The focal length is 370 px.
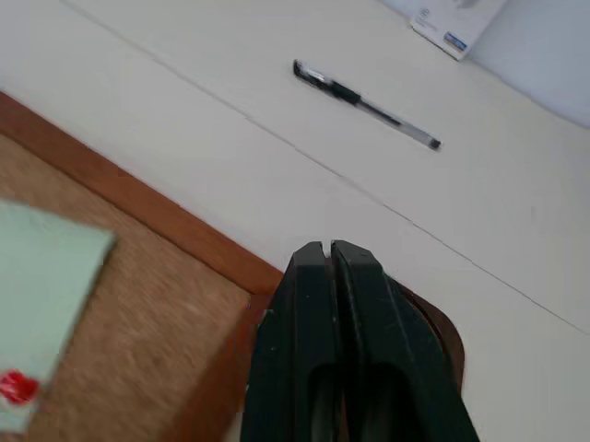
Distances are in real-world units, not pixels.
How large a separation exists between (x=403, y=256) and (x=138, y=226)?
155 millimetres

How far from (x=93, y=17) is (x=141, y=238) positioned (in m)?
0.19

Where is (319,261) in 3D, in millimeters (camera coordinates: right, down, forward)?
(6, 9, 82)

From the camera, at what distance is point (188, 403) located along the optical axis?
12.3 centimetres

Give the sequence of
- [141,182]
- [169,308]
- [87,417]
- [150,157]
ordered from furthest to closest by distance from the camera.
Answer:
[150,157]
[141,182]
[169,308]
[87,417]

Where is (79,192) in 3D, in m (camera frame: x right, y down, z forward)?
(-0.092, -0.013, 0.155)

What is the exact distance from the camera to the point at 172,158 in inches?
7.87

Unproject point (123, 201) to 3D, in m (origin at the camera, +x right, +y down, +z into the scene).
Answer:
(-0.074, -0.009, 0.158)

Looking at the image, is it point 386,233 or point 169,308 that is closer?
point 169,308

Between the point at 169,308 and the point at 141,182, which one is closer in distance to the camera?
the point at 169,308

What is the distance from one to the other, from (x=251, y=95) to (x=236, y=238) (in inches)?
5.04

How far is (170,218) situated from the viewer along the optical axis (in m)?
0.16

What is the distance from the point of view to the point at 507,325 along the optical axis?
0.22 m

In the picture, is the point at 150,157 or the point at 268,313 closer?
the point at 268,313

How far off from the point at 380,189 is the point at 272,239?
10.2 cm

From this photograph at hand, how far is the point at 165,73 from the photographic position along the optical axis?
0.24m

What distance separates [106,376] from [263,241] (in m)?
0.10

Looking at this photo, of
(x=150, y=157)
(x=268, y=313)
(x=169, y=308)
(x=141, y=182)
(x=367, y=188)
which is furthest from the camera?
(x=367, y=188)

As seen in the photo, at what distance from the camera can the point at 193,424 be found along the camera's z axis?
120mm

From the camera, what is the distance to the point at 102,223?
0.15m

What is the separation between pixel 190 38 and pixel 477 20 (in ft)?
1.21

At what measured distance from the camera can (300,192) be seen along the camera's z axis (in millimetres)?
224

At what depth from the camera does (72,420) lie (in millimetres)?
110
